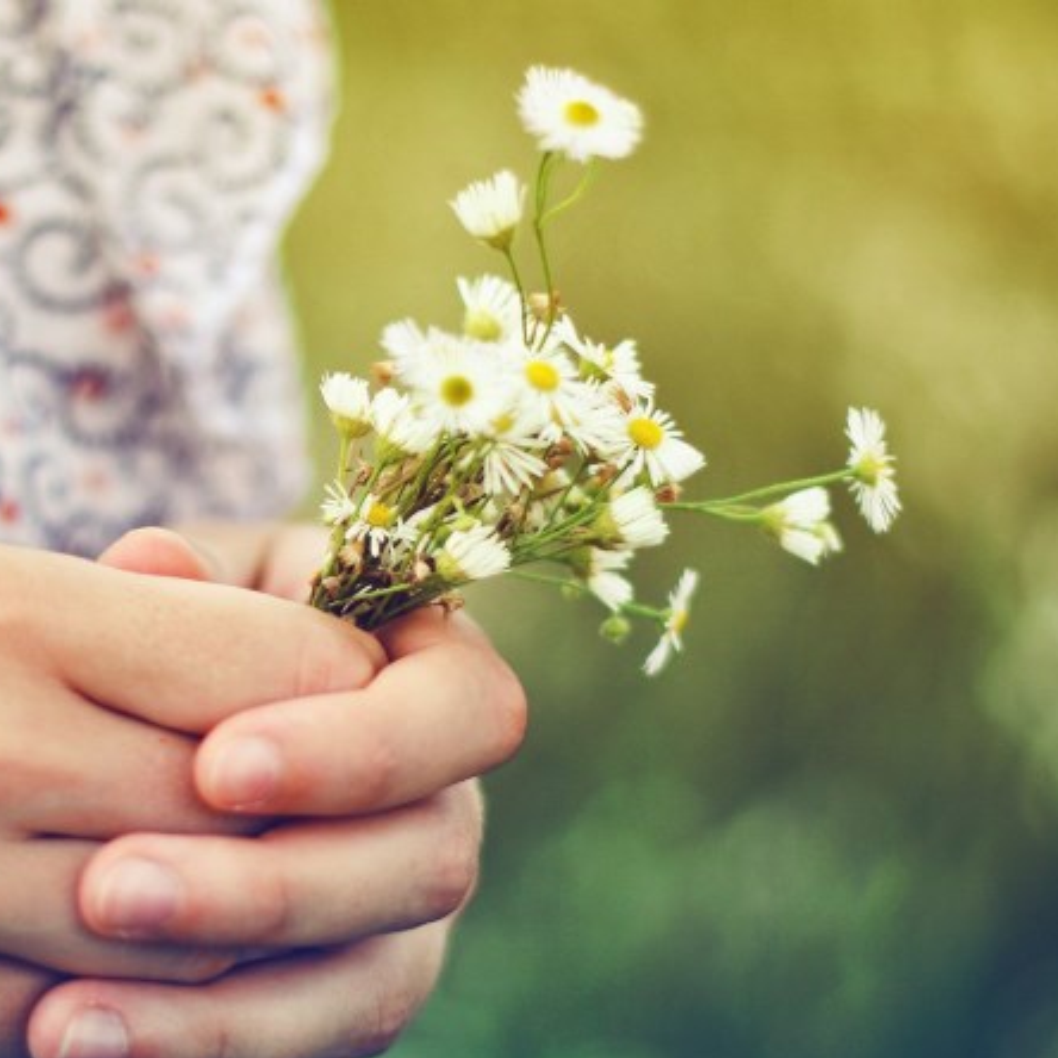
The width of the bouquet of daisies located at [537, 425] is 3.3 inches.
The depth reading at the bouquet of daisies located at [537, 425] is 11.5 inches.
